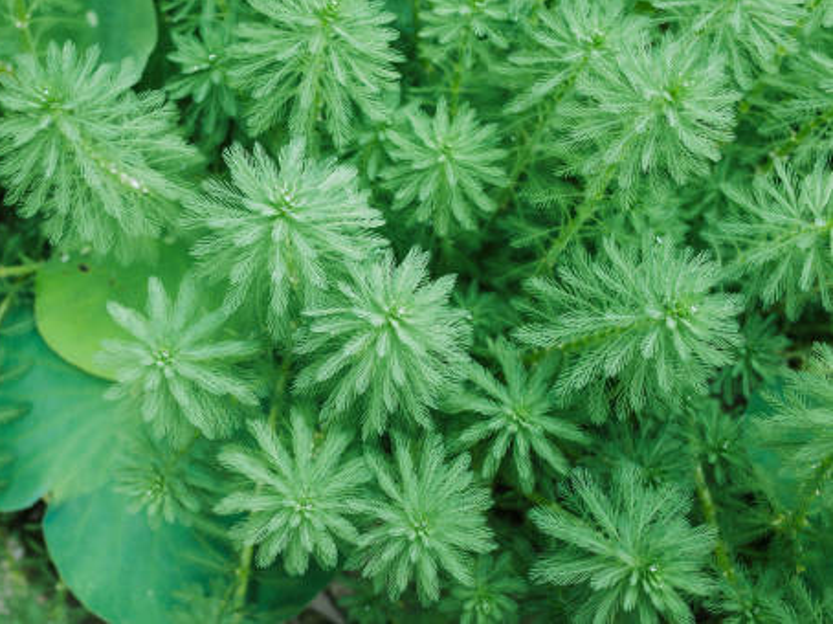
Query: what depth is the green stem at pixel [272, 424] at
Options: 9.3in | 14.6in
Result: 14.6in
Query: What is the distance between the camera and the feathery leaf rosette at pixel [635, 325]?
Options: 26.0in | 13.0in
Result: 13.0in
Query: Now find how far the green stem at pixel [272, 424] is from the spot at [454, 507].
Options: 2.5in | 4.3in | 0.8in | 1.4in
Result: 2.5in
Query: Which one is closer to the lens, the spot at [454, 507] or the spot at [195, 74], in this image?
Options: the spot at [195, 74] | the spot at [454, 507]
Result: the spot at [454, 507]
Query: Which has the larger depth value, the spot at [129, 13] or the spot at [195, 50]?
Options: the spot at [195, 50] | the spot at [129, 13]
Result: the spot at [129, 13]
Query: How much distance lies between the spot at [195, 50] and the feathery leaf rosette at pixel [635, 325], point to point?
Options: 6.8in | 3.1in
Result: 6.8in
